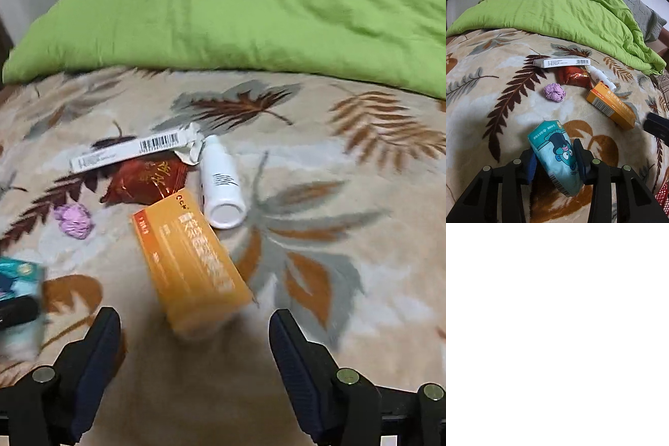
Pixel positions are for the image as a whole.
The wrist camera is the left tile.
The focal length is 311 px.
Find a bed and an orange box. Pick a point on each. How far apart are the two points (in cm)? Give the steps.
Bed: at (73, 129), depth ≈ 34.7 cm
Orange box: at (192, 258), depth ≈ 18.2 cm
Difference across the image ≈ 20.6 cm
Depth difference = 34.7 - 18.2 = 16.5 cm
Distance = √(difference across the image² + depth difference²) = √(20.6² + 16.5²) = 26.4 cm
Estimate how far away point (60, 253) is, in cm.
24.4
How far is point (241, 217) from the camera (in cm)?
21.9
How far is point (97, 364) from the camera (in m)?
0.089
